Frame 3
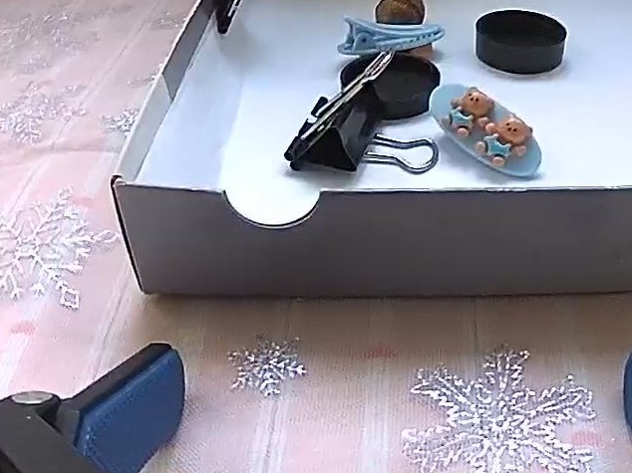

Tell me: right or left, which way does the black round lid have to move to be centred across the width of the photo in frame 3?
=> Left
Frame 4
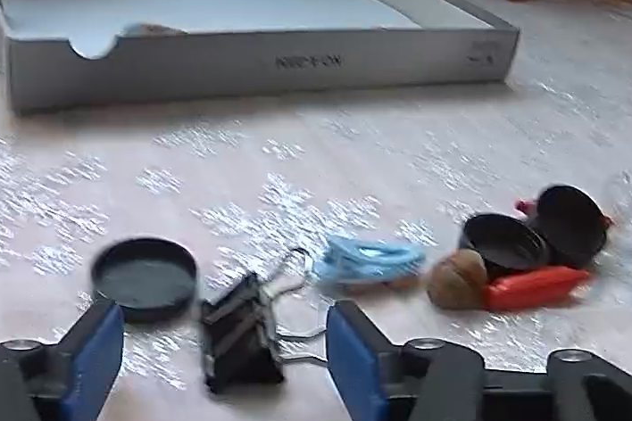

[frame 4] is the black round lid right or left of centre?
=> Left
